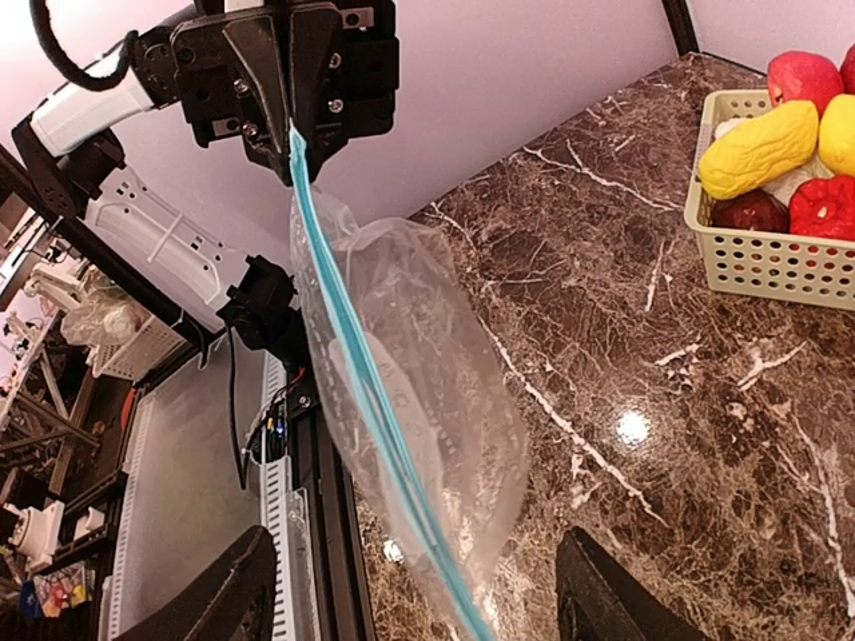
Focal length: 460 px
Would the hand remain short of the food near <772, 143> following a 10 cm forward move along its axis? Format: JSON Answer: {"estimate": true}
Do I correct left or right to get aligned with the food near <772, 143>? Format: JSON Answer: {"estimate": "right"}
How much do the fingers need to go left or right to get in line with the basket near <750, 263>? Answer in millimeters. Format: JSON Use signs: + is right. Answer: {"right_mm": 253}
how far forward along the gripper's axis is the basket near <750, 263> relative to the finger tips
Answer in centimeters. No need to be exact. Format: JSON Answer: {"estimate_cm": 21}
